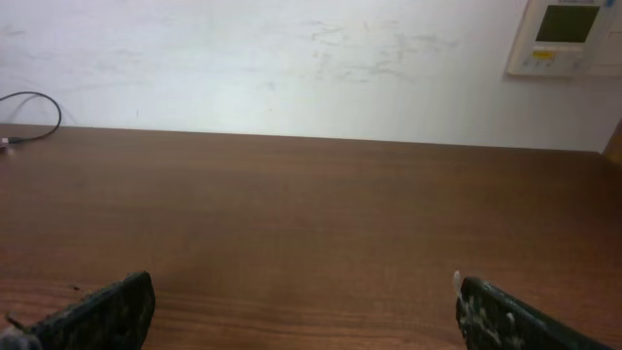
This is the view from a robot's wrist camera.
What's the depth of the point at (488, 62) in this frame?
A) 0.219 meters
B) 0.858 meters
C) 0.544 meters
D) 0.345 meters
C) 0.544 meters
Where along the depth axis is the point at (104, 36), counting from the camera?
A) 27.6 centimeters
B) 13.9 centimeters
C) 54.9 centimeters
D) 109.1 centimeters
C) 54.9 centimeters
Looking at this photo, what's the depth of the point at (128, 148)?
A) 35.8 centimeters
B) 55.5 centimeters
B) 55.5 centimeters
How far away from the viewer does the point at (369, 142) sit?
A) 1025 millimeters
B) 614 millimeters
B) 614 millimeters
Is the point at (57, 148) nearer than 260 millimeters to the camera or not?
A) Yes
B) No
B) No
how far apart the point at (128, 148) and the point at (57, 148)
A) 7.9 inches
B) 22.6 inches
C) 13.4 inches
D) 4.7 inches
D) 4.7 inches
